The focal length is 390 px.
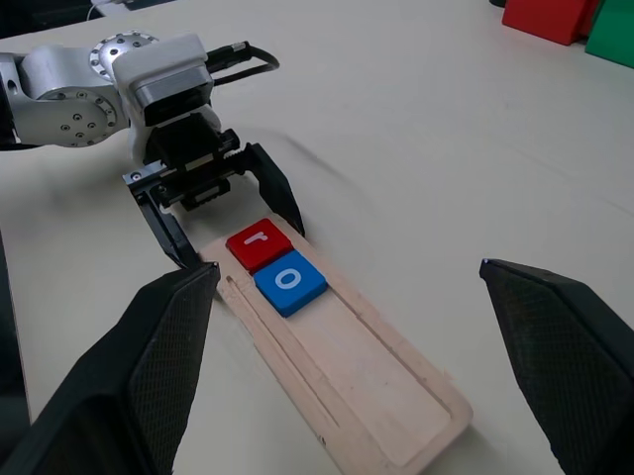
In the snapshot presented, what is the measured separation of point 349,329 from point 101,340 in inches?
6.31

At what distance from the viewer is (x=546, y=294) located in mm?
76

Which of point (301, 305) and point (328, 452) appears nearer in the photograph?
point (328, 452)

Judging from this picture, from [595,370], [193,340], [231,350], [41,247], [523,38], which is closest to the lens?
[595,370]

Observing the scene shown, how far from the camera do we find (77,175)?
0.339m

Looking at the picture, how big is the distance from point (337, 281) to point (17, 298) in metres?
0.209

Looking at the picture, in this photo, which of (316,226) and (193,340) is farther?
(316,226)

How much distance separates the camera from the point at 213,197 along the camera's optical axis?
0.926 feet

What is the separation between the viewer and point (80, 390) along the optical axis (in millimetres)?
56

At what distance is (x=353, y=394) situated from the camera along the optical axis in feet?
0.608

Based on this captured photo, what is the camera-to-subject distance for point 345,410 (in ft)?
0.591

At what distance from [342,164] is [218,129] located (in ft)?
0.365

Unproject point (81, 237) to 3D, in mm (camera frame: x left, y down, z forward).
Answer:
(172, 0, 290)

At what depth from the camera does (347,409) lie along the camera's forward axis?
0.180 meters

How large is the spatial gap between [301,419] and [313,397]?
0.046 ft

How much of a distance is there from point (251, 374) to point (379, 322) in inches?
2.93

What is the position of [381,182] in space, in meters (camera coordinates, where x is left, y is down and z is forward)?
(-0.055, -0.043, 0.308)

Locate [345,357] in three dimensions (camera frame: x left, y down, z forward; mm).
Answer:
(-17, 61, 199)

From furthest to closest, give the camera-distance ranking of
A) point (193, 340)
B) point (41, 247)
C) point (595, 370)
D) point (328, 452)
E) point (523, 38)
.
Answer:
point (523, 38), point (41, 247), point (328, 452), point (193, 340), point (595, 370)

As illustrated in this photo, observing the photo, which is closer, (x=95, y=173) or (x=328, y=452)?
(x=328, y=452)

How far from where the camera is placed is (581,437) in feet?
0.215

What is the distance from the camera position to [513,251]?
0.843 feet

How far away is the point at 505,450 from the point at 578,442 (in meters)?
0.129
